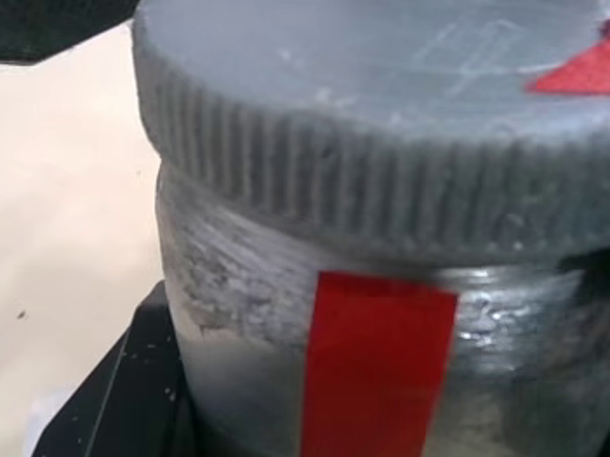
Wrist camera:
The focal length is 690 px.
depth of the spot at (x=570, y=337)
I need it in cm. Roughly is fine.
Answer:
5 cm
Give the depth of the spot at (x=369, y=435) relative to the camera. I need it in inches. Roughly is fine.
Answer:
2 in
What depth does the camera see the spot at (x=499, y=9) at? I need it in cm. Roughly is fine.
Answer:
6 cm
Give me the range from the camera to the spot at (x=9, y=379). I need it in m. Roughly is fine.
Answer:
0.25 m
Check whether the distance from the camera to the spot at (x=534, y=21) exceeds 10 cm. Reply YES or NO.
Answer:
NO
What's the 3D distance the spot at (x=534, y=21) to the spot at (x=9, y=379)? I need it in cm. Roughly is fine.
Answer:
24 cm
